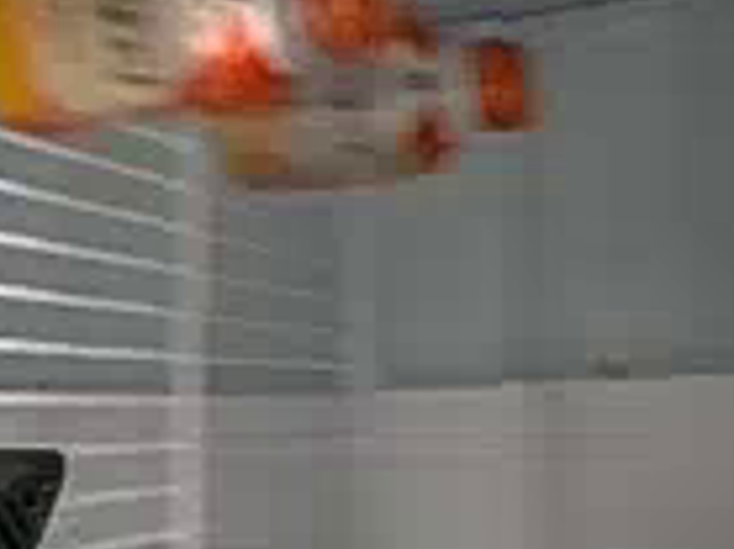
| estimated depth of pixel (108, 92) | 34.2 cm |
| estimated depth of pixel (472, 65) | 44.8 cm |
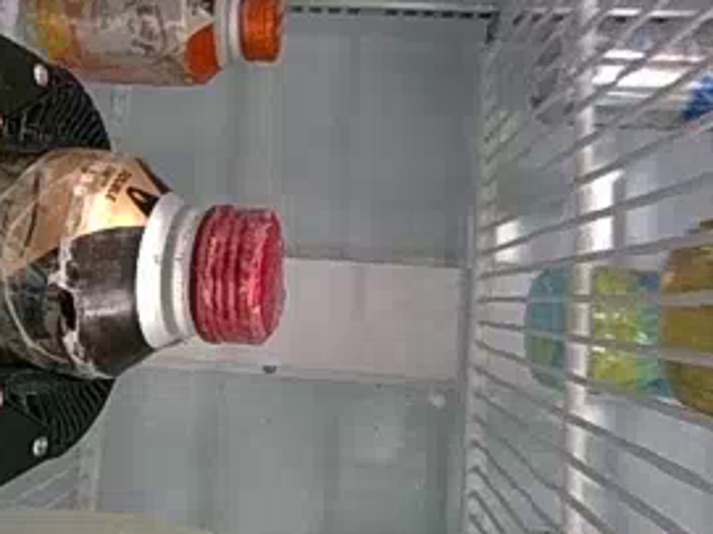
| estimated depth of pixel (203, 356) | 43.4 cm |
| estimated depth of pixel (85, 138) | 16.0 cm |
